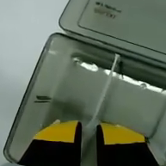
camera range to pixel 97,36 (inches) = 5.4
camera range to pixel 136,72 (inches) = 6.0
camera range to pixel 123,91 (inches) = 6.3
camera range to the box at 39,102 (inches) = 6.1
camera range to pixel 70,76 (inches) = 6.8
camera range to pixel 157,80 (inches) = 5.9
